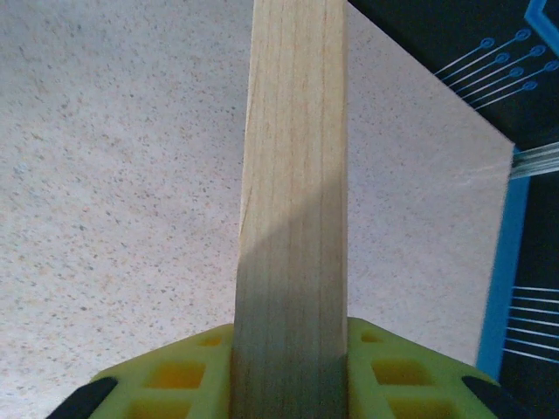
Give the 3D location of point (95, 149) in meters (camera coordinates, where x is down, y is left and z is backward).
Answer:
(-0.062, 0.181, -0.331)

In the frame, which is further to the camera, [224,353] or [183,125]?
[183,125]

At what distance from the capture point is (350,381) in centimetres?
6.4

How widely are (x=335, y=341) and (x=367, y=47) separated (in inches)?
20.87

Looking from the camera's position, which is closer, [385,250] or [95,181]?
[95,181]

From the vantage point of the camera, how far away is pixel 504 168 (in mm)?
631

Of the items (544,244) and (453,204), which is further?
(544,244)

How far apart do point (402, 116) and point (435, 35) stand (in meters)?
0.133

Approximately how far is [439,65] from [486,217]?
0.894ft

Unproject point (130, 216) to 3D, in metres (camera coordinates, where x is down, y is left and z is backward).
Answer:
(0.003, 0.149, -0.338)

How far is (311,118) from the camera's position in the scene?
0.082m

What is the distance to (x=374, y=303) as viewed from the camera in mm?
458

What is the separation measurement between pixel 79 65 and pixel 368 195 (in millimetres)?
371

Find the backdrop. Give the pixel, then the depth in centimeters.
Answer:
(438, 35), 51.7 centimeters

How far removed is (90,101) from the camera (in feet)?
1.096

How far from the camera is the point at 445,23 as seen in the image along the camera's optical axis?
49.6 centimetres

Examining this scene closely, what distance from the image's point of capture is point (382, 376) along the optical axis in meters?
0.071

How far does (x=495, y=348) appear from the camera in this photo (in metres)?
0.571
